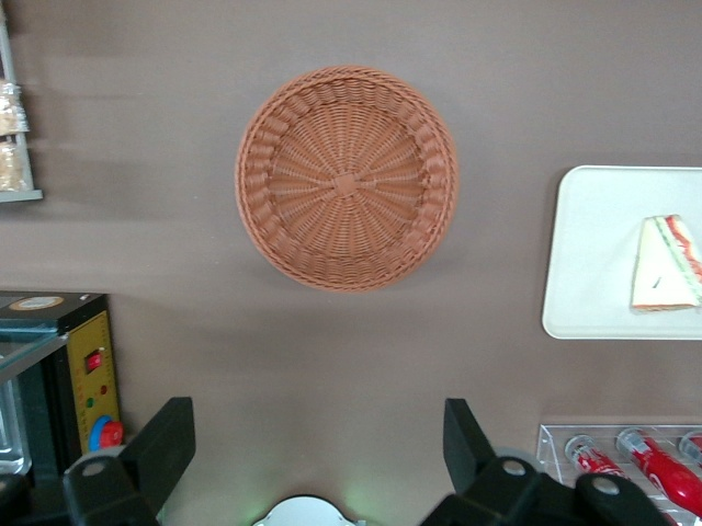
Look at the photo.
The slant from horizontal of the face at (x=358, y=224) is 1 deg.
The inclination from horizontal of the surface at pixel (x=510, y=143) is 0 deg.
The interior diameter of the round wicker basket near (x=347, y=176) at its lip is 10.9 inches.
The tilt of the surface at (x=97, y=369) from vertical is 1 deg.
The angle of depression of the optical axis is 77 deg.
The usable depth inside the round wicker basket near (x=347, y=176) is 1.7 inches.
